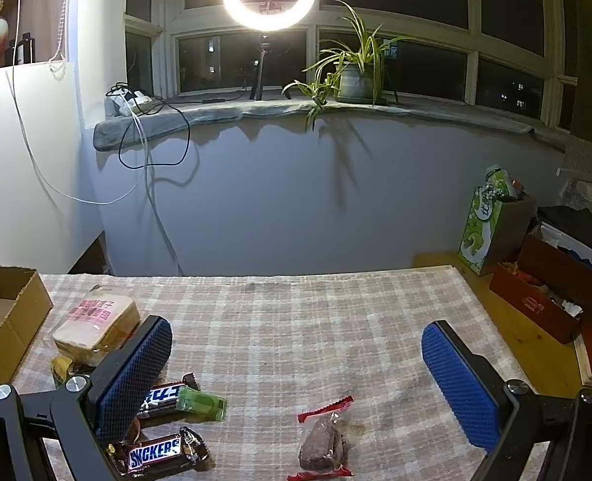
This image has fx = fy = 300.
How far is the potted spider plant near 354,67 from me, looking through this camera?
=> About 62.8 centimeters.
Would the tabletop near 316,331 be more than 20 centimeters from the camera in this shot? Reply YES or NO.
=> YES.
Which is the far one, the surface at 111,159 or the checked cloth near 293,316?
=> The surface at 111,159.
